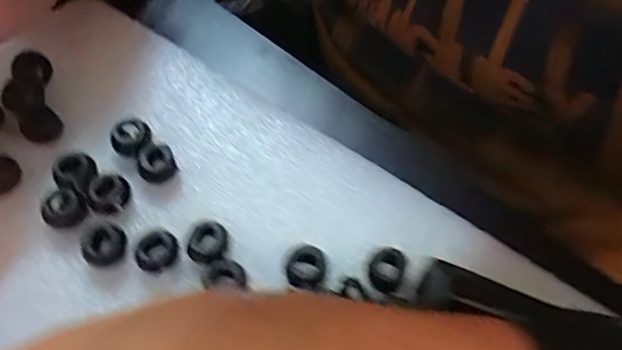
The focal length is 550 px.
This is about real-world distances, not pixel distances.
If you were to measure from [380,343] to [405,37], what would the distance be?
18.9 cm

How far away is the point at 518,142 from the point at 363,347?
19.1 cm

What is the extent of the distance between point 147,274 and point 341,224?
0.278ft

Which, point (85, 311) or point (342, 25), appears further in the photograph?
point (342, 25)

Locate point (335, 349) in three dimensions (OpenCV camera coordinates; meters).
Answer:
(0.006, 0.040, 0.126)

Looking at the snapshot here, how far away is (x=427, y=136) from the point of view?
1.033 ft

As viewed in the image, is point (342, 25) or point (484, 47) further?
point (342, 25)

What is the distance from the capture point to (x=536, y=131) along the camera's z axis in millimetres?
264

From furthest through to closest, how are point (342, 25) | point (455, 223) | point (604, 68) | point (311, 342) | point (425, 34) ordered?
1. point (342, 25)
2. point (425, 34)
3. point (455, 223)
4. point (604, 68)
5. point (311, 342)

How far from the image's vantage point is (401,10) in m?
0.276

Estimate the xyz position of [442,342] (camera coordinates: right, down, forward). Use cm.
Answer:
(3.1, 3.9, 12.7)

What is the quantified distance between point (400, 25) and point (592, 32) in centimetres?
9.8

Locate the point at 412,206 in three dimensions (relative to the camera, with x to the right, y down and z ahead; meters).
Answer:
(0.045, 0.014, 0.243)

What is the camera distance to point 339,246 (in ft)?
0.783

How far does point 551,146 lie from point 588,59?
68 millimetres

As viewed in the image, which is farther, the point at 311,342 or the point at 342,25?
the point at 342,25

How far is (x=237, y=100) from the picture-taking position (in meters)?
0.267

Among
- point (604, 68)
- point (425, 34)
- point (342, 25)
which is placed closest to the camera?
point (604, 68)

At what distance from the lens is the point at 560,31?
209 mm

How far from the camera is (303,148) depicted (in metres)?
0.257

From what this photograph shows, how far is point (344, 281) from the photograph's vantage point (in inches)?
8.66

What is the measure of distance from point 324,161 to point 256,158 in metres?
0.032

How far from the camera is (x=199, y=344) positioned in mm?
129
